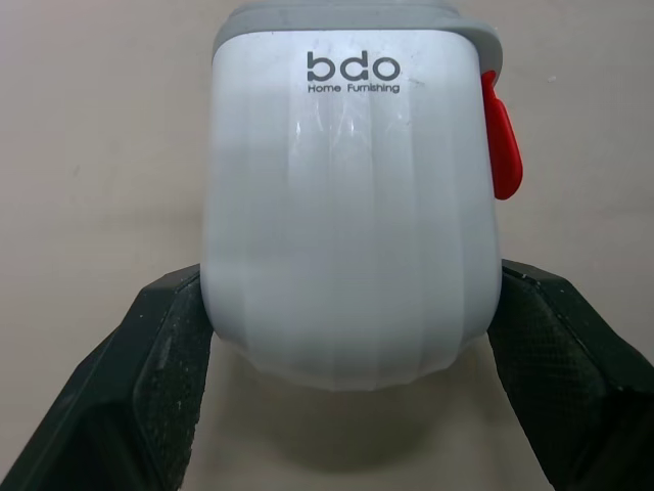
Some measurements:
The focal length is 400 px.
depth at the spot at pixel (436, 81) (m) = 0.082
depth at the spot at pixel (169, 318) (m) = 0.068
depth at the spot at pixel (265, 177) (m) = 0.077
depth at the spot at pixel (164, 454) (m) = 0.062
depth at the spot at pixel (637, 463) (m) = 0.056
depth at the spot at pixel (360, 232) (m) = 0.073
